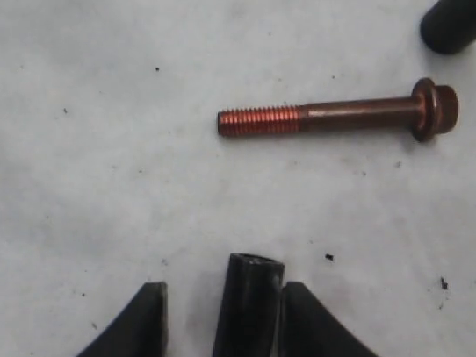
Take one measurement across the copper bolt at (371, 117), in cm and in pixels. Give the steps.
True size ≈ 6.0 cm
Endpoints: (257, 136), (458, 104)
Size in the image = √((458 − 257)² + (136 − 104)²) = 204 px
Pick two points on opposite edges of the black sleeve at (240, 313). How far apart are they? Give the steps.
True size ≈ 1.7 cm
Endpoints: (219, 310), (275, 320)
Size in the image = √((275 − 219)² + (320 − 310)²) = 57 px
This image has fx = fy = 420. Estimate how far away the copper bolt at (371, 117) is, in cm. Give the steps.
Depth = focal length × true size / size in the image = 420 × 6.0 / 204 = 12.4 cm
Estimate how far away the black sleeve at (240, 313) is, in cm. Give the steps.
Depth = focal length × true size / size in the image = 420 × 1.7 / 57 = 12.5 cm
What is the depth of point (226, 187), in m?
0.139
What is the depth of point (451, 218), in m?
0.138
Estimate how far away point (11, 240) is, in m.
0.141
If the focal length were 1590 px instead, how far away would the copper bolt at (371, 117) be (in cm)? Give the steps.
Depth = focal length × true size / size in the image = 1590 × 6.0 / 204 = 46.8 cm
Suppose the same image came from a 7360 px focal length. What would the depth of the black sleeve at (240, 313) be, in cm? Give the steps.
Depth = focal length × true size / size in the image = 7360 × 1.7 / 57 = 219.5 cm
